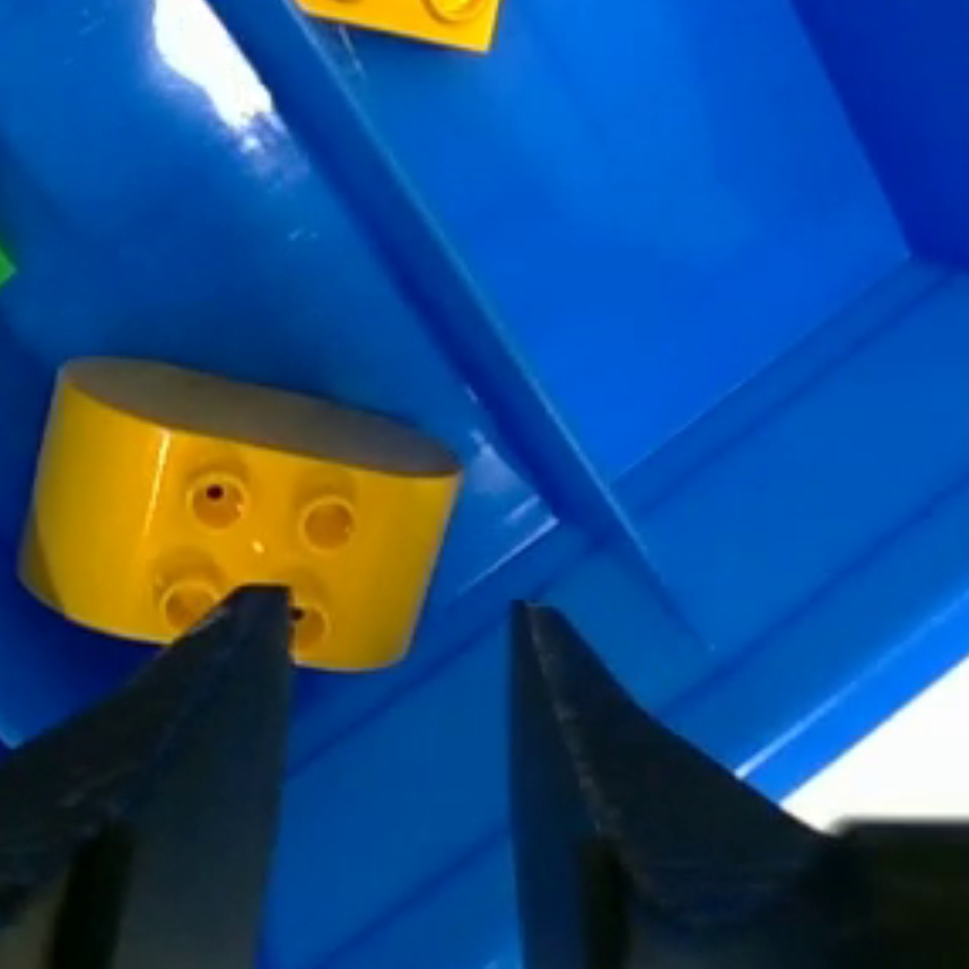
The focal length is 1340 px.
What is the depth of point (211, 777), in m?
0.108
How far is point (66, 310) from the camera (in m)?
0.209
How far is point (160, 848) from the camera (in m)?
0.090
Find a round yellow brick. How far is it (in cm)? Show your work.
Pixel: (242, 516)
Endpoints: (34, 476), (430, 566)
Size in the image = √((430 - 34)² + (566 - 476)²) = 406 px
Physical size ≈ 5.9 cm
Depth = focal length × physical size / size in the image = 1340 × 5.9 / 406 = 19.5 cm
